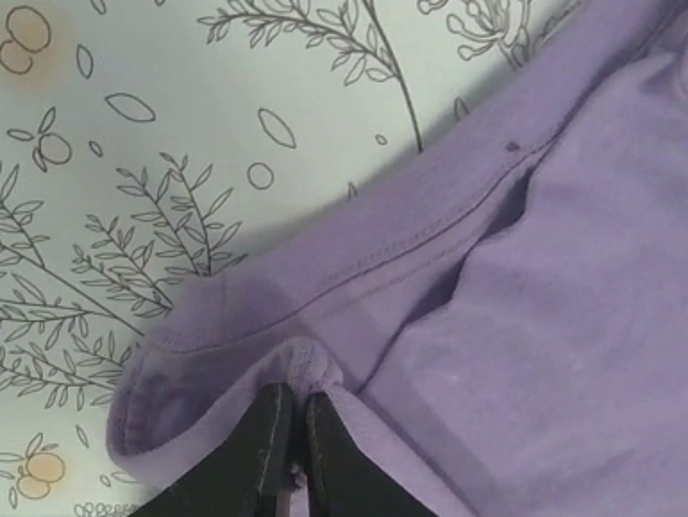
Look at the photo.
Less than 1.9 in between the lens and point column 352, row 505?
no
Less than 10 in between the lens and point column 313, row 299?
yes
Less than 10 in between the lens and point column 386, row 38?
yes
Less than 10 in between the lens and point column 390, row 245?
yes
Less than 10 in between the lens and point column 515, row 70?
yes
